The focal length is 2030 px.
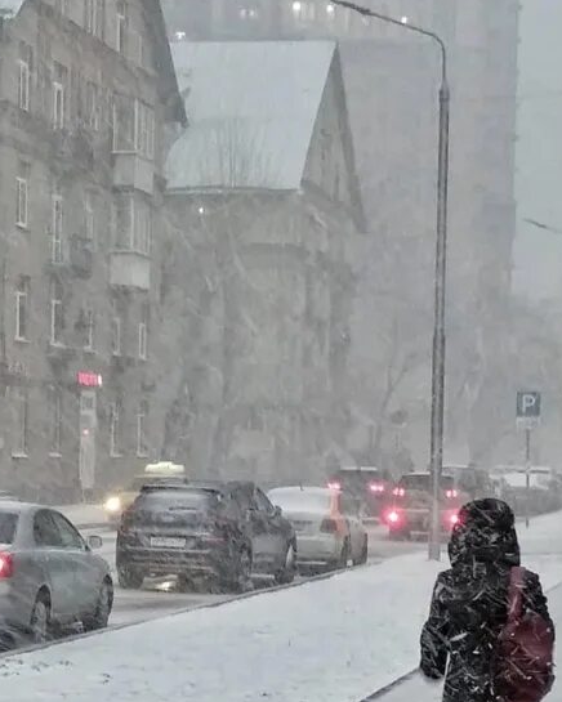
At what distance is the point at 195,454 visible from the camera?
76111 mm

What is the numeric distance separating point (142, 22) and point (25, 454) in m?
16.6

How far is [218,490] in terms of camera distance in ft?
90.6

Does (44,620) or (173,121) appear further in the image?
(173,121)

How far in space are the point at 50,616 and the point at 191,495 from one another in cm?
848

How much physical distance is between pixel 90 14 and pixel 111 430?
12364 millimetres

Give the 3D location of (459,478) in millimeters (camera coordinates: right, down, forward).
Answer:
(4703, 3358, 53409)

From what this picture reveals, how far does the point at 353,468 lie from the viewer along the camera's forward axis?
61.8 meters

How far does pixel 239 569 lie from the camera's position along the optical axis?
2741 centimetres

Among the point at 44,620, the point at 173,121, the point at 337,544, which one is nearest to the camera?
the point at 44,620

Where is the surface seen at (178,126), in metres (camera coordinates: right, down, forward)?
(-3.96, -8.64, 79.25)

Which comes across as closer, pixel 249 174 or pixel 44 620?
pixel 44 620

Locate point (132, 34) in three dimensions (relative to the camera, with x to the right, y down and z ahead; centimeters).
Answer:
(-457, -971, 6320)

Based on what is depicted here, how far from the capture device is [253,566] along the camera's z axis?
94.9 ft

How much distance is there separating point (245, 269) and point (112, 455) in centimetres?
1912

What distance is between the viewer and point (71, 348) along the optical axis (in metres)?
57.4

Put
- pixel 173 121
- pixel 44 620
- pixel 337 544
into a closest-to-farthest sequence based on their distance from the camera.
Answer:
pixel 44 620
pixel 337 544
pixel 173 121

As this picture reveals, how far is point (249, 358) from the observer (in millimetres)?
78843

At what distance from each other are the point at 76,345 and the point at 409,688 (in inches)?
1730

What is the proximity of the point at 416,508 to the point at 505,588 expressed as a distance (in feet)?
134

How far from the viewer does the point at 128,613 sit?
2320 cm

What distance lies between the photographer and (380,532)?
175ft
